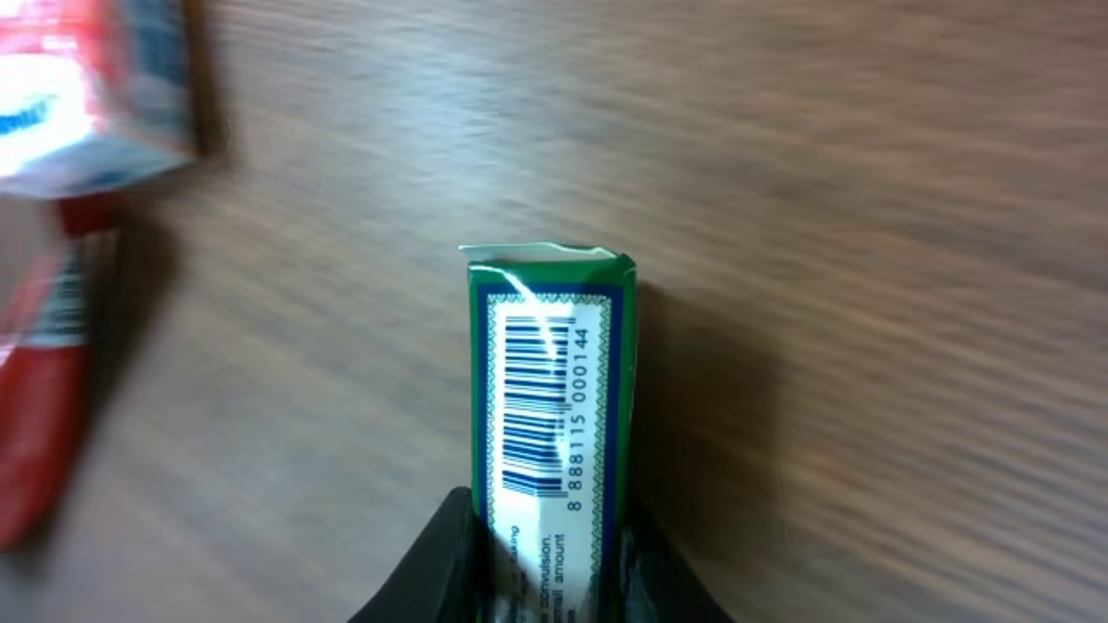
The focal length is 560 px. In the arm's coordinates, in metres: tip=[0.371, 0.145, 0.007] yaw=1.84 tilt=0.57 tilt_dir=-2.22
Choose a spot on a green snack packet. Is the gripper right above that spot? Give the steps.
Green snack packet: pixel (551, 291)
Going straight down, the gripper lands at: (547, 516)
Gap right in the picture ≈ 0.009 m
Gap up in the picture ≈ 0.036 m
Picture right, in the arm's axes = (cos(yaw), sin(yaw)) = (cos(1.84), sin(1.84)) = (-0.266, 0.964)
Picture up, in the arm's axes = (-sin(yaw), cos(yaw)) = (-0.964, -0.266)
Move = gap right × picture right + gap up × picture up = 0.009 × (-0.266, 0.964) + 0.036 × (-0.964, -0.266) = (-0.037, -0.001) m
Goal = tip + move = (0.371, 0.145) + (-0.037, -0.001) = (0.334, 0.144) m
Length of the move = √((-0.037)² + (-0.001)²) = 0.037 m
Lined up (within 0.02 m)? 0.037 ≥ 0.02, so no
